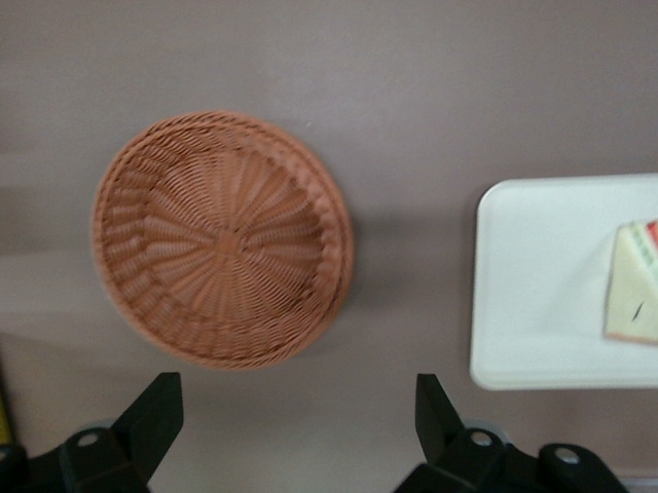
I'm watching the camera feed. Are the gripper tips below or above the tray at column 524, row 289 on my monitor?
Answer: Below.
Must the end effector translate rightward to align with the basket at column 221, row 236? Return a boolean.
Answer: False
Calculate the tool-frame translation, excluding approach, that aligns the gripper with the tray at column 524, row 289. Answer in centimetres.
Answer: 25.0 centimetres right; 4.7 centimetres down.
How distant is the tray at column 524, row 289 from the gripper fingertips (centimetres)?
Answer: 40.7 centimetres.
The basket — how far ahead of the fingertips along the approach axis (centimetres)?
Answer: 32.4 centimetres.
